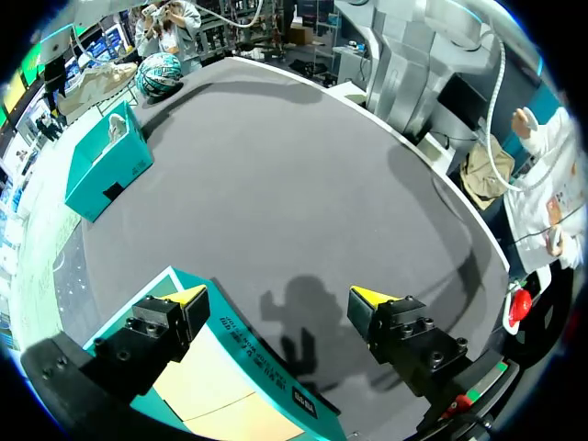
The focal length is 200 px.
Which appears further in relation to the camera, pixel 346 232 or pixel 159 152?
pixel 159 152

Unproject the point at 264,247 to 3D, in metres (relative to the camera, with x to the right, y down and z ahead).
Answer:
(-0.044, 0.051, 0.359)

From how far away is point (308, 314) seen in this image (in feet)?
1.012

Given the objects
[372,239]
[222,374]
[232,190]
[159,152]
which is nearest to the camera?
[222,374]

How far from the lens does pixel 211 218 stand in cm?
38.5

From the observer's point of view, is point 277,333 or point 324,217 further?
point 324,217

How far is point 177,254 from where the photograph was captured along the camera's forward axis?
1.156 feet

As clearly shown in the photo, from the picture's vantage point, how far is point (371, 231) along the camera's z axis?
36.9 cm

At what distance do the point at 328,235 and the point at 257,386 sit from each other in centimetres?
28.5

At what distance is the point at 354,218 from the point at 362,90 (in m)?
1.087

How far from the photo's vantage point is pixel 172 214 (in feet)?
1.279

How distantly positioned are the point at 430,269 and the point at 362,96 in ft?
3.510

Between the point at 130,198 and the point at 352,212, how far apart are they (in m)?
0.574

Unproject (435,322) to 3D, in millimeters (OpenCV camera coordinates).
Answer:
(316, 218, 281)

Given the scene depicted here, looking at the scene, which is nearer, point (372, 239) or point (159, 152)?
point (372, 239)

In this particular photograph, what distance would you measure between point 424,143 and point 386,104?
345 millimetres

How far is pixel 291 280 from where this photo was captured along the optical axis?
1.096 ft

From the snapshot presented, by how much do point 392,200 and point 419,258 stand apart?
14.4 centimetres

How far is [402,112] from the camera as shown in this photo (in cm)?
65.9

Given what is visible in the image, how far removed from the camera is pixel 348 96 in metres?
0.941

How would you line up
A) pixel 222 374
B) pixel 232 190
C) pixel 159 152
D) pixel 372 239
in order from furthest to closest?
pixel 159 152 → pixel 232 190 → pixel 372 239 → pixel 222 374

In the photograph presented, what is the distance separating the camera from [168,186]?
1.385ft

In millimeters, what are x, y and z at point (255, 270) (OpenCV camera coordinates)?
(-58, 92, 342)
